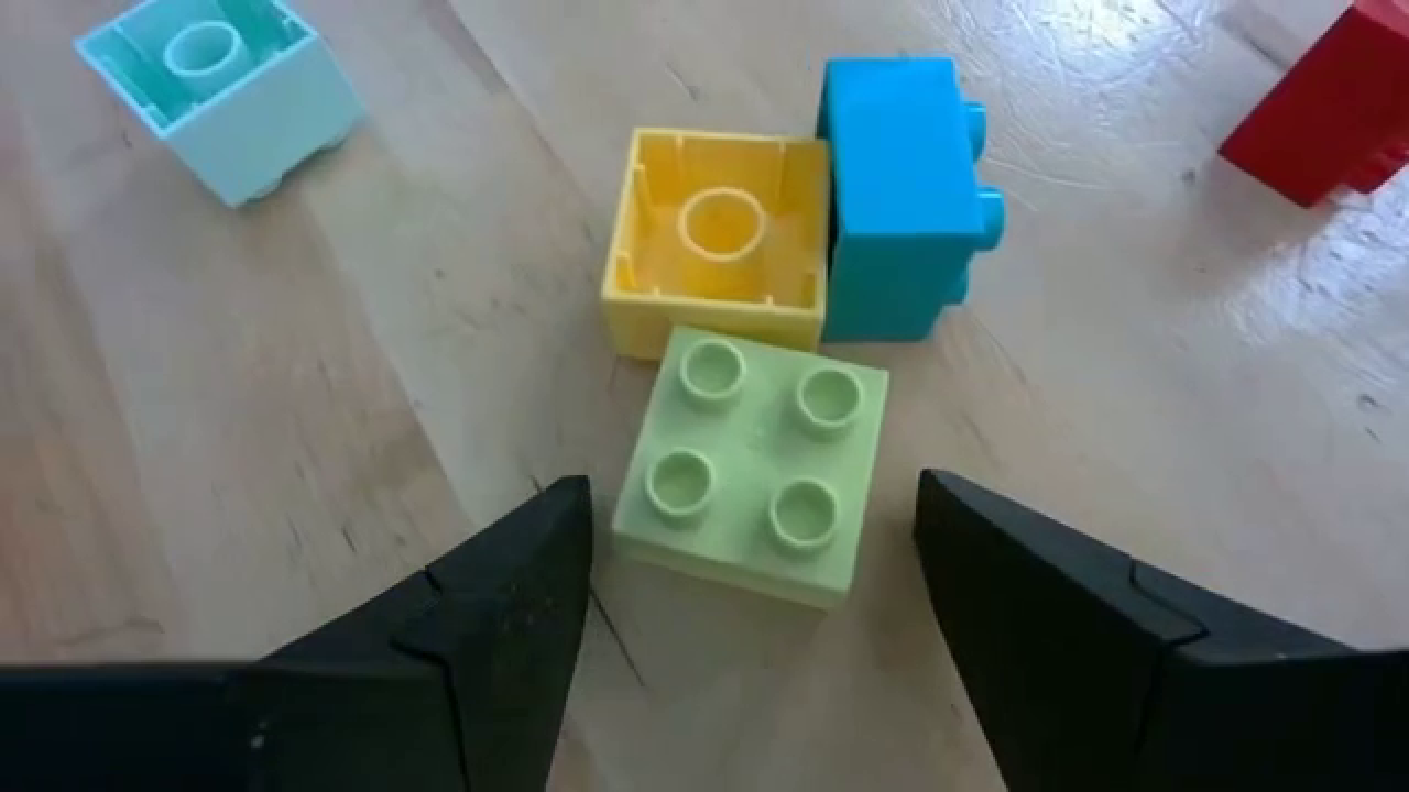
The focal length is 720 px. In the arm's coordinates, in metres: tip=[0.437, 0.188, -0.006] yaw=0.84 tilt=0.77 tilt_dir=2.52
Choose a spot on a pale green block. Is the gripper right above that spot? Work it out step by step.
Pale green block: pixel (754, 465)
Where the gripper would land: (769, 517)
Offset right in the picture ~ -0.001 m
Offset up in the picture ~ 0.003 m
Picture right, in the arm's axes = (cos(yaw), sin(yaw)) = (cos(0.84), sin(0.84)) = (0.667, 0.745)
Picture up, in the arm's axes = (-sin(yaw), cos(yaw)) = (-0.745, 0.667)
Move = offset right * picture right + offset up * picture up = -0.001 * (0.667, 0.745) + 0.003 * (-0.745, 0.667) = (-0.003, 0.001) m
New position = tip + move = (0.437, 0.188) + (-0.003, 0.001) = (0.434, 0.189) m
Distance to move = sqrt((-0.003)**2 + 0.001**2) = 0.003 m
Lined up (within 0.02 m)? 0.003 < 0.02, so yes
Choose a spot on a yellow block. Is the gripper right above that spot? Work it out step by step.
Yellow block: pixel (716, 240)
Where the gripper would land: (769, 517)
Offset right in the picture ~ -0.006 m
Offset up in the picture ~ 0.041 m
Picture right, in the arm's axes = (cos(yaw), sin(yaw)) = (cos(0.84), sin(0.84)) = (0.667, 0.745)
Picture up, in the arm's axes = (-sin(yaw), cos(yaw)) = (-0.745, 0.667)
Move = offset right * picture right + offset up * picture up = -0.006 * (0.667, 0.745) + 0.041 * (-0.745, 0.667) = (-0.035, 0.023) m
New position = tip + move = (0.437, 0.188) + (-0.035, 0.023) = (0.402, 0.211) m
Distance to move = sqrt((-0.035)**2 + 0.023**2) = 0.042 m
Lined up (within 0.02 m)? 0.042 >= 0.02, so no
